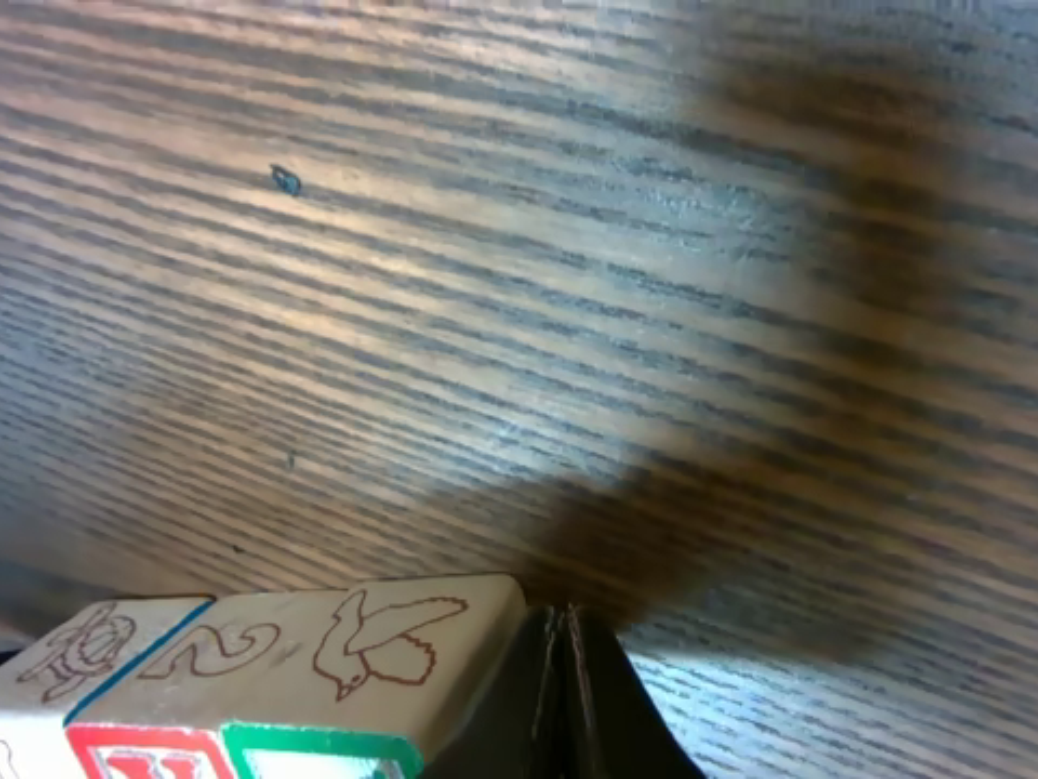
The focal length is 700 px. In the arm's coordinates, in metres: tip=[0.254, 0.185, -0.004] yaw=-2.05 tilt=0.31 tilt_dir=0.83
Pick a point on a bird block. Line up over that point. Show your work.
Bird block: pixel (392, 637)
Spot straight below the gripper: (567, 615)
Gap right in the picture ~ -0.021 m
Gap up in the picture ~ 0.000 m
Picture right, in the arm's axes = (cos(yaw), sin(yaw)) = (cos(-2.05), sin(-2.05)) = (-0.461, -0.887)
Picture up, in the arm's axes = (-sin(yaw), cos(yaw)) = (0.887, -0.461)
Move = gap right * picture right + gap up * picture up = -0.021 * (-0.461, -0.887) + 0.000 * (0.887, -0.461) = (0.010, 0.019) m
New position = tip + move = (0.254, 0.185) + (0.010, 0.019) = (0.264, 0.204) m
Distance to move = sqrt(0.010**2 + 0.019**2) = 0.021 m
Already lined up (within 0.02 m)? 0.021 >= 0.02, so no
